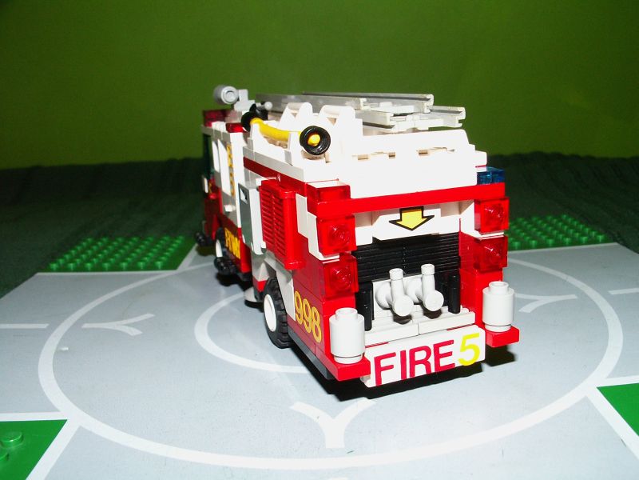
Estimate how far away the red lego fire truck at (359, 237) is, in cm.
22.3
